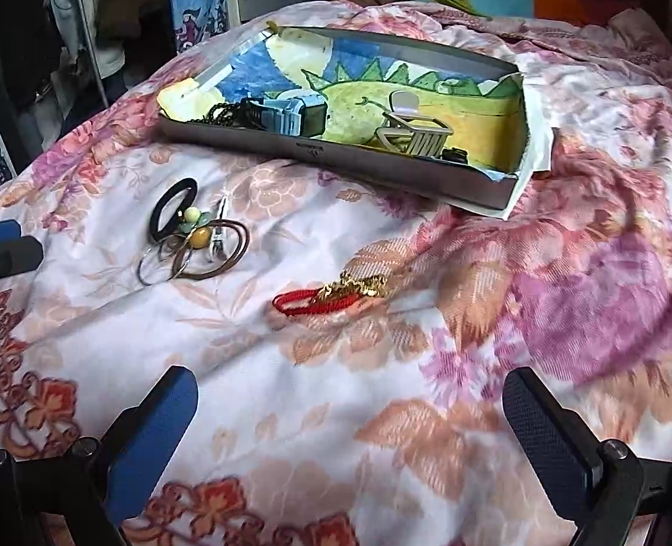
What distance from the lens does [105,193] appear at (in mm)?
287

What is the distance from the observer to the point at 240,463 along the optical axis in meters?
0.128

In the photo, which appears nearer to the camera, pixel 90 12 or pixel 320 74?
pixel 320 74

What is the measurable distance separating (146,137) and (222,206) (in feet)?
0.713

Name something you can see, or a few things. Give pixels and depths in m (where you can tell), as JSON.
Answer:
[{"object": "red bracelet", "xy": [327, 296]}, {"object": "bed", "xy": [610, 234], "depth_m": 0.202}]

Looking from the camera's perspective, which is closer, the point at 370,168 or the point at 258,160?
the point at 370,168

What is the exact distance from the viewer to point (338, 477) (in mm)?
139

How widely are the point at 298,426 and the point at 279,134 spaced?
0.746ft

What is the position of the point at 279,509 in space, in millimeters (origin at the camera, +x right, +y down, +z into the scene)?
(-24, 98, 127)

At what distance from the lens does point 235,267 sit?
229 mm

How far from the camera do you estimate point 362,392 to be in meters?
0.149

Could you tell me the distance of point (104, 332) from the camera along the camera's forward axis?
0.158 m

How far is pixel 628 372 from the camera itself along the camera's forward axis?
0.134m

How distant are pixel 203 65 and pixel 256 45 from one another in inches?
3.71

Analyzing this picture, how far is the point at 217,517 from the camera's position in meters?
0.118

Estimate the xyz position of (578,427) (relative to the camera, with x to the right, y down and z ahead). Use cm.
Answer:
(5.8, 3.8, 6.8)

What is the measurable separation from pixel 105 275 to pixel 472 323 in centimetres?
24.6

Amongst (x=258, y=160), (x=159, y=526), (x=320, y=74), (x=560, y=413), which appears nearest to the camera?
(x=560, y=413)
